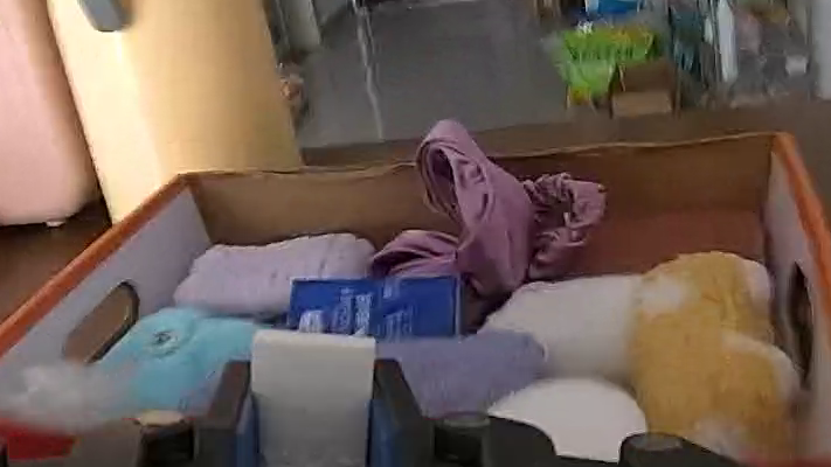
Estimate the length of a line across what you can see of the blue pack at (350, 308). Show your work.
Actual span ≈ 7.7 cm
Edges: (286, 310), (464, 306)
Span in the image = √((464 - 286)² + (310 - 306)²) = 178 px
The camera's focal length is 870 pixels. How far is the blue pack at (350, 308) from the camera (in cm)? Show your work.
Depth = focal length · actual span / span in the image = 870 · 7.7 / 178 = 37.6 cm
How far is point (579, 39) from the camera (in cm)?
269.8
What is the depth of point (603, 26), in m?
2.683
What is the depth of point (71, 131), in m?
0.620
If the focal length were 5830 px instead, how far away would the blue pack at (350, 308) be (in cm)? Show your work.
Depth = focal length · actual span / span in the image = 5830 · 7.7 / 178 = 252.2 cm
